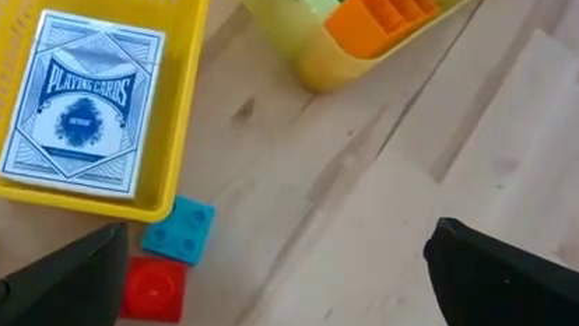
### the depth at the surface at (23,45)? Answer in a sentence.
It's about 9.5 in away.

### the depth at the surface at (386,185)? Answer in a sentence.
It's about 11.6 in away.

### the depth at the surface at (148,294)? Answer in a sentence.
It's about 8.2 in away.

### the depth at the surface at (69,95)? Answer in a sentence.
It's about 8.4 in away.

